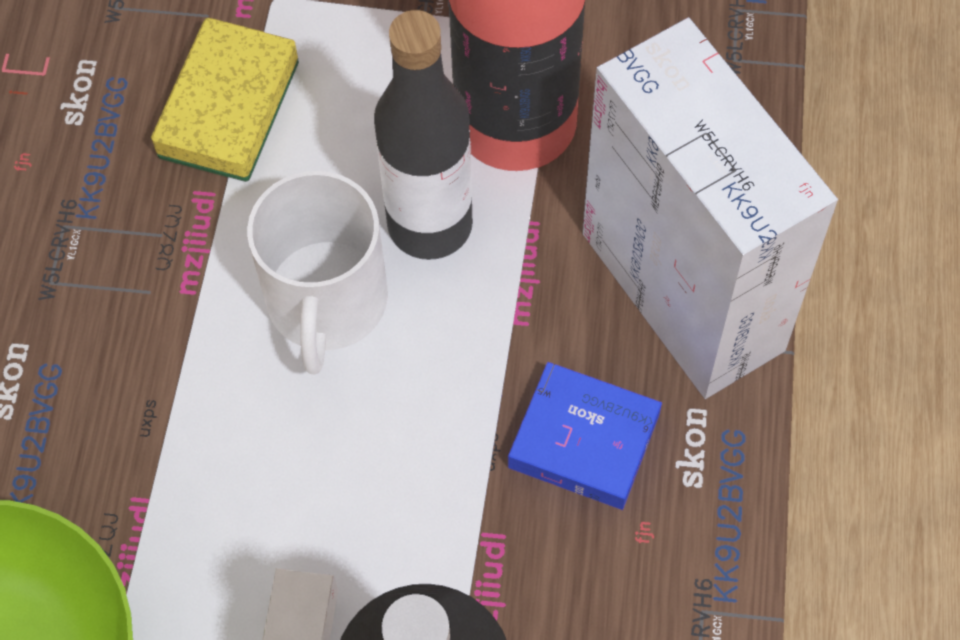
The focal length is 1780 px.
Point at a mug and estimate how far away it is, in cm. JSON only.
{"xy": [319, 247], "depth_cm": 122.7}
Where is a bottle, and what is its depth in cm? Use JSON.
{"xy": [423, 145], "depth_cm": 109.5}
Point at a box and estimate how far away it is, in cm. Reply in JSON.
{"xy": [701, 206], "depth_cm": 101.1}
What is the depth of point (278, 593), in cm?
109.2
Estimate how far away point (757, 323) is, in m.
1.111
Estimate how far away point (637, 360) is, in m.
1.195
